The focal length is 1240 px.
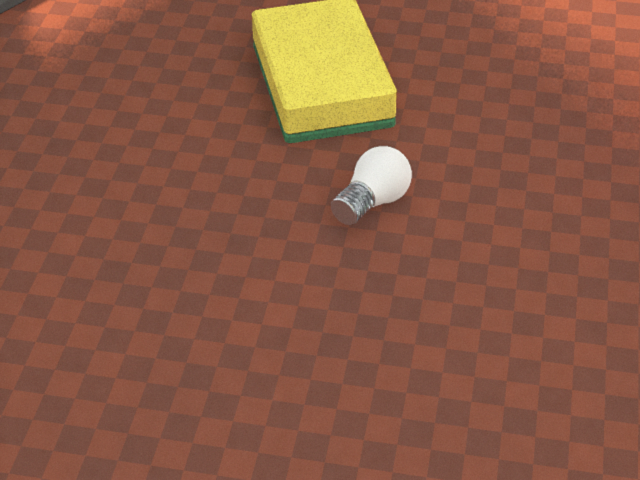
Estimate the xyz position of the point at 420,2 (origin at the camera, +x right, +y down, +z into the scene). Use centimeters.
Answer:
(6.5, -15.3, 79.8)

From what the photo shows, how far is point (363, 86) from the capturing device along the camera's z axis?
0.690m

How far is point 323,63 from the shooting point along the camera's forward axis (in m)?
0.706

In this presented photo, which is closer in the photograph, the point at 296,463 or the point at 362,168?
the point at 296,463

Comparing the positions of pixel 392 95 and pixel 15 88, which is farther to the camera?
pixel 15 88

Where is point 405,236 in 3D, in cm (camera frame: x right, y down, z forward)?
(4.4, -0.2, 64.2)

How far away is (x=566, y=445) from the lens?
0.545 m

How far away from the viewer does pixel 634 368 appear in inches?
22.68

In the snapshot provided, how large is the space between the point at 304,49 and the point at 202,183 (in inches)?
4.15

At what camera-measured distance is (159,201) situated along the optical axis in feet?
2.177

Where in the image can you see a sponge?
[323, 70]

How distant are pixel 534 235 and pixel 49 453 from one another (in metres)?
0.266

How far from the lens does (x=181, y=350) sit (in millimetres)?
588

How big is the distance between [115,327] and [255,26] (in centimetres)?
22.7

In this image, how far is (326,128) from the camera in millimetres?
697

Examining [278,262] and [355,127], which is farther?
[355,127]

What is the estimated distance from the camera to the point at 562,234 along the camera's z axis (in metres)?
0.641

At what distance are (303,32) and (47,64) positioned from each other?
0.159 meters
